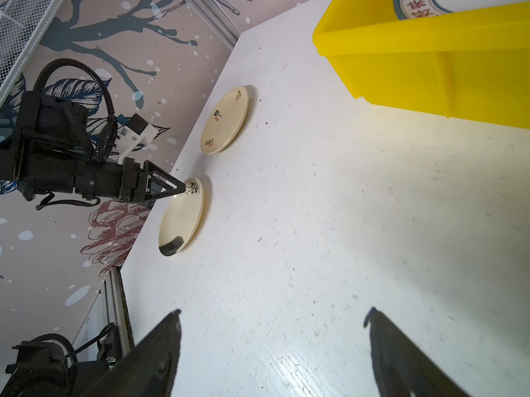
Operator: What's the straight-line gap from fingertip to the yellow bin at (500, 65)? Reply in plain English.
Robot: That's about 7.0 in.
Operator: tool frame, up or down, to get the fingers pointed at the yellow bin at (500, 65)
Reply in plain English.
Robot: The gripper should go up.
